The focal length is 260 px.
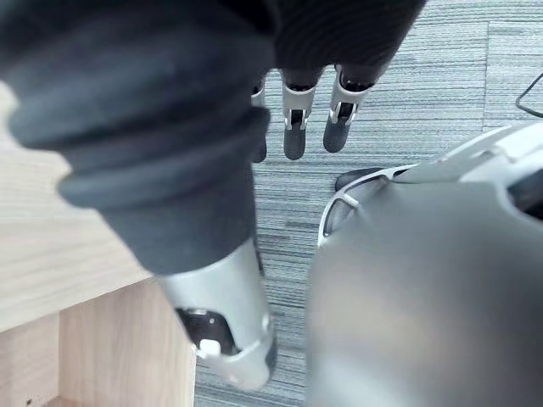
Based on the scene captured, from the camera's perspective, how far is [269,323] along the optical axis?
7.7 centimetres

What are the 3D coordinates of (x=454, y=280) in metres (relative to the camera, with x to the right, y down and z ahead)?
(0.073, 0.026, 0.099)

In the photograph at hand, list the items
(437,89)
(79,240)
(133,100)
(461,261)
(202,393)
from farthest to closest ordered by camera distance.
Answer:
1. (202,393)
2. (437,89)
3. (79,240)
4. (461,261)
5. (133,100)

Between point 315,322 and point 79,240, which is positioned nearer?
point 315,322

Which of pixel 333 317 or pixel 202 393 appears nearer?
pixel 333 317

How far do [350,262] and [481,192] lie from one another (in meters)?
0.073

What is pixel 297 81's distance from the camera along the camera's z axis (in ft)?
0.409

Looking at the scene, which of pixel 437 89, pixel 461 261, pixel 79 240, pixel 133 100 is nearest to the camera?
pixel 133 100

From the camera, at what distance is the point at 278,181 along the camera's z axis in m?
0.598

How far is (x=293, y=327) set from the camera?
23.54 inches

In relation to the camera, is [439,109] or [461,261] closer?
[461,261]

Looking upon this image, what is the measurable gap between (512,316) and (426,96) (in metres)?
0.581

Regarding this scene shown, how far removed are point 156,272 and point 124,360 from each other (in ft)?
2.349

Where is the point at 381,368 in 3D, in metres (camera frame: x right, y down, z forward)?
(0.045, 0.059, 0.098)

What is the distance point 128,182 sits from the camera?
0.135 ft

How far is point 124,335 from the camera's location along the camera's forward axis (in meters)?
0.609

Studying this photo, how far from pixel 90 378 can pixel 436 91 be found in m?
1.016

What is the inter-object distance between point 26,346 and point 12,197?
0.557m

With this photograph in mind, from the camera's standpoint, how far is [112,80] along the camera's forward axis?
3.4 cm

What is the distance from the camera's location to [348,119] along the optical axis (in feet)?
0.535

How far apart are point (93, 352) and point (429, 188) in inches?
30.61

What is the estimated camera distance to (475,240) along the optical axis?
0.105 m

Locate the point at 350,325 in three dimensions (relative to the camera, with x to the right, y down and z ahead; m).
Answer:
(0.040, 0.052, 0.120)
